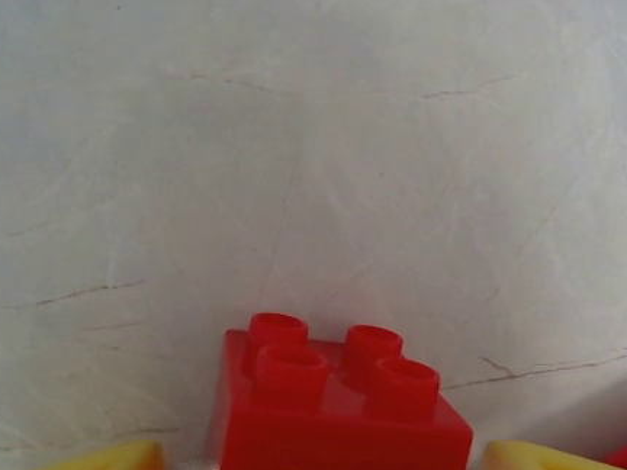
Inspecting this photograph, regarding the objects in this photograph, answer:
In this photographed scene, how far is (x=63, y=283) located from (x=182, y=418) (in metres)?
0.030

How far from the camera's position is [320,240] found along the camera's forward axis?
97mm

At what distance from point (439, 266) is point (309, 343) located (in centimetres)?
2.7

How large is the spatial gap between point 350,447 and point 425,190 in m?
0.047

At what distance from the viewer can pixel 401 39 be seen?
0.310ft

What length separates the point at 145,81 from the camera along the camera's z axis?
0.291 ft

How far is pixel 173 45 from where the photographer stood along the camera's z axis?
89 millimetres

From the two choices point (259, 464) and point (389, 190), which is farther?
point (389, 190)

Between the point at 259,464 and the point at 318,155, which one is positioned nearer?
the point at 259,464

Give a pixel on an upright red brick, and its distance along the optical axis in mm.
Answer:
(333, 435), 71 mm

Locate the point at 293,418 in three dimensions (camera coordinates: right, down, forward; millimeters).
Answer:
(-2, 23, 70)

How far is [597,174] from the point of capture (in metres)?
0.104

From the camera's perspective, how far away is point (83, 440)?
95 mm

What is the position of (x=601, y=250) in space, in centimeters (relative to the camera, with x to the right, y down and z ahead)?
(5.4, 0.3, 10.6)

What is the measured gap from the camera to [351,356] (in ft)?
0.293

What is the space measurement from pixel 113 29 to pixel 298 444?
2.60 inches

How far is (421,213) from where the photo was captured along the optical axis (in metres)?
0.099
